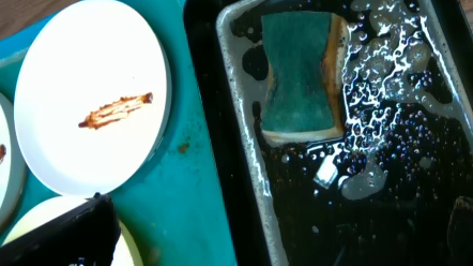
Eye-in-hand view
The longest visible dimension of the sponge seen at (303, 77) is 0.09 meters.
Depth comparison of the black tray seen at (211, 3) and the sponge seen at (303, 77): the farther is the black tray.
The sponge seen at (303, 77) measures 0.05 meters across.
